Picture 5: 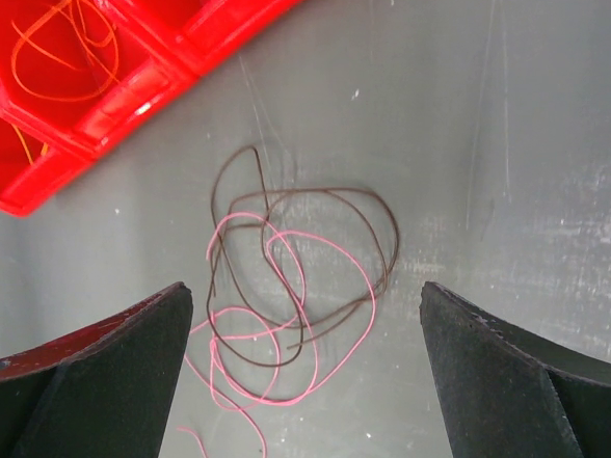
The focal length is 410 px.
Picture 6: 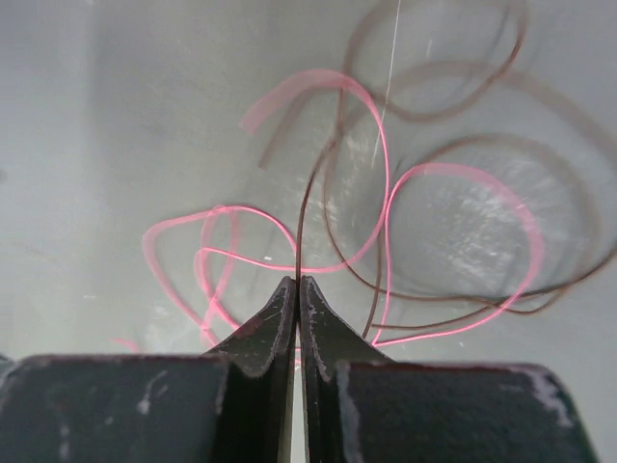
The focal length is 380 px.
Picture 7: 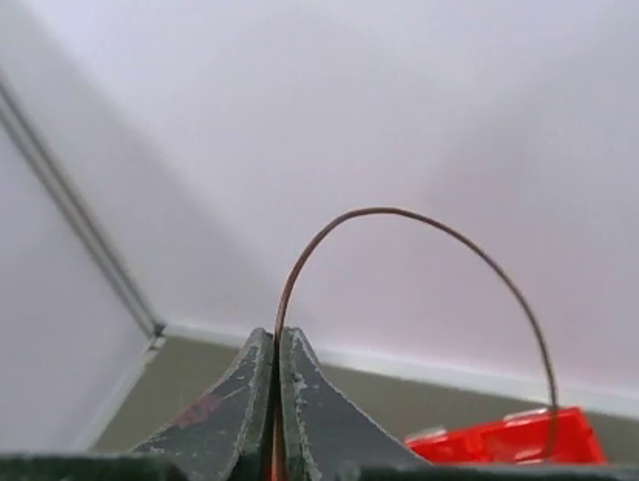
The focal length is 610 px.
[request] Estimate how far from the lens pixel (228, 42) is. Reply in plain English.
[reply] About 63.1 cm from the camera.
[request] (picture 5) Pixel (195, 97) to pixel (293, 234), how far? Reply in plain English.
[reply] About 12.7 cm, straight-line.
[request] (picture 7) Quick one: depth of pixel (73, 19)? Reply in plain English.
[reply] 69.2 cm or so.
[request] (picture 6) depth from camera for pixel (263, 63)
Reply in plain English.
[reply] About 18.1 cm.
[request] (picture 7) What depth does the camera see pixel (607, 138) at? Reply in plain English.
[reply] 54.5 cm, roughly.
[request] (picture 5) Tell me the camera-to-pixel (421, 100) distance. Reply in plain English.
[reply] Pixel (421, 100) sits about 23.8 cm away.
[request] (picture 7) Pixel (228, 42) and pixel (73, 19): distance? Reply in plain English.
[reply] Looks like 20.6 cm.
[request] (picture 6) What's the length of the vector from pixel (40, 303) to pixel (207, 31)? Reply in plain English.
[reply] They're about 23.3 cm apart.
